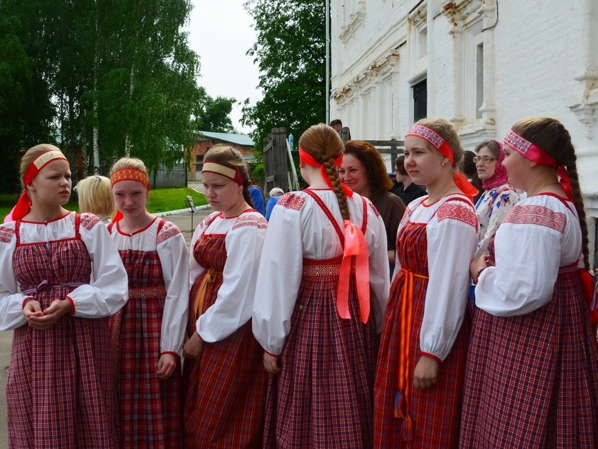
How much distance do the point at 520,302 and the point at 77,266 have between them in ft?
6.36

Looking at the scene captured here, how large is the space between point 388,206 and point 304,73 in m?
22.5

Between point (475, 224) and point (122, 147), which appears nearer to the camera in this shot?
point (475, 224)

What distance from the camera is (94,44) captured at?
25535 mm

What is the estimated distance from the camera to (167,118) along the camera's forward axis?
27.4m

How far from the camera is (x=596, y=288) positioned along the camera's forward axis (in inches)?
96.8

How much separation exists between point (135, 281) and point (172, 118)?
25367 mm

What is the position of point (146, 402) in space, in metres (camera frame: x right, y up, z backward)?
(-0.78, -0.91, -3.20)

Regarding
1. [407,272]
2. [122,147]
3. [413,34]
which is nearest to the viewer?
[407,272]

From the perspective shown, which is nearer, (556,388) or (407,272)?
(556,388)

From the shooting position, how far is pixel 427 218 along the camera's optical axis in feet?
9.18

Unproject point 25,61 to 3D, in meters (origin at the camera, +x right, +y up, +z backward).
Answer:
(-11.57, 6.90, -26.39)

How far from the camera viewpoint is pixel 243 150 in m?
66.7

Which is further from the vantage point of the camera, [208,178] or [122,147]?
[122,147]

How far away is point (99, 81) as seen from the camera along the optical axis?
26.2 metres

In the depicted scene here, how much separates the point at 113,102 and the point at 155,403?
76.5 feet

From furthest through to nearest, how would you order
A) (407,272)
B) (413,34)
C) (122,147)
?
(122,147)
(413,34)
(407,272)

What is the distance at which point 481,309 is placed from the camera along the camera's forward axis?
104 inches

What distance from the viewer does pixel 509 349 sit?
248 centimetres

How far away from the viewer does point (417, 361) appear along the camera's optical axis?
2.74 m

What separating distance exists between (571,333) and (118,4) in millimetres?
25457

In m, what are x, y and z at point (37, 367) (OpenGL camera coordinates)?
(-1.18, -0.64, -2.81)

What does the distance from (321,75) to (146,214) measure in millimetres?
23443
